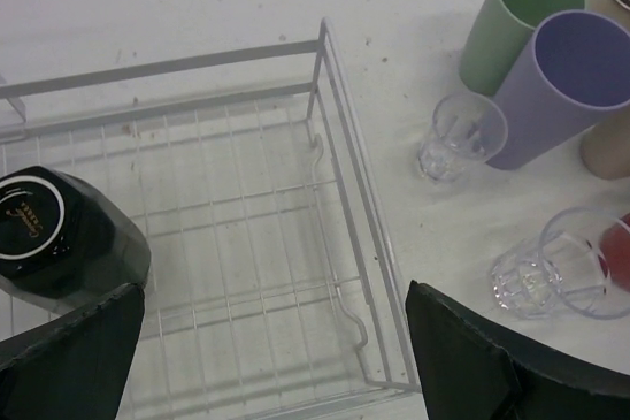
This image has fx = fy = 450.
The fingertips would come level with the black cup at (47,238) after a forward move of 7.5 cm.
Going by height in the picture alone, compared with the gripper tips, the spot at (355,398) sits lower.
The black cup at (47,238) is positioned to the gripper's left.
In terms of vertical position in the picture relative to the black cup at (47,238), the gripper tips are further down.
